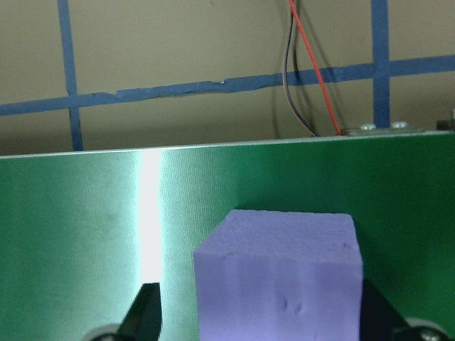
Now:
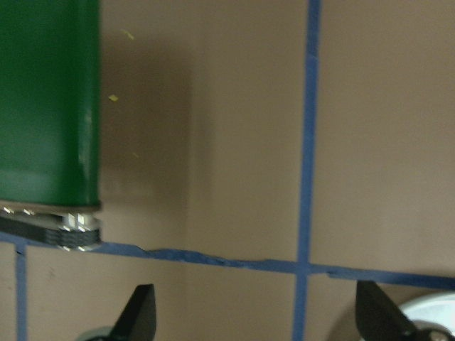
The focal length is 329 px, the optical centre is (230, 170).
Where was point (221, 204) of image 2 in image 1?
out of view
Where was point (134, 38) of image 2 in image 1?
out of view
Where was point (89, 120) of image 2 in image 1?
out of view
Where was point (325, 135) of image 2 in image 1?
out of view
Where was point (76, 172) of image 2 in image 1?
out of view
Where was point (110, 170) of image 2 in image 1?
out of view
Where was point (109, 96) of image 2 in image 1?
out of view
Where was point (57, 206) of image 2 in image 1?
out of view
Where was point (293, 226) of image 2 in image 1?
out of view
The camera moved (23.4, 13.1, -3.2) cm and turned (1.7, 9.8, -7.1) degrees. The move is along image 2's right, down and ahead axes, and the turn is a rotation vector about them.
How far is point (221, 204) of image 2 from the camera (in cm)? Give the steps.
In image 1: out of view, so can't triangulate
Depth by eye ~ 26.7 cm
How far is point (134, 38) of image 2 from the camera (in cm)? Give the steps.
In image 1: out of view, so can't triangulate
Depth by eye ~ 26.1 cm
